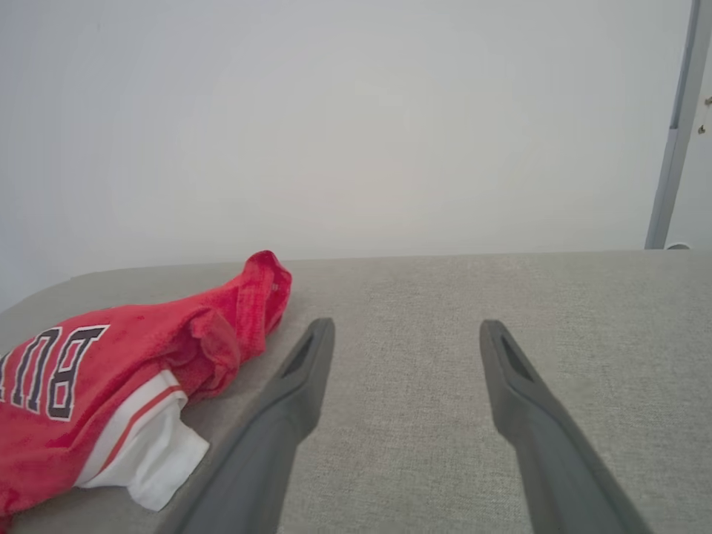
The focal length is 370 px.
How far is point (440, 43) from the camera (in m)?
0.474
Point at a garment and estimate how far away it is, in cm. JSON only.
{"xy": [76, 385], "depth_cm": 21.3}
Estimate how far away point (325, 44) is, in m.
0.494
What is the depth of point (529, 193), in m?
0.547
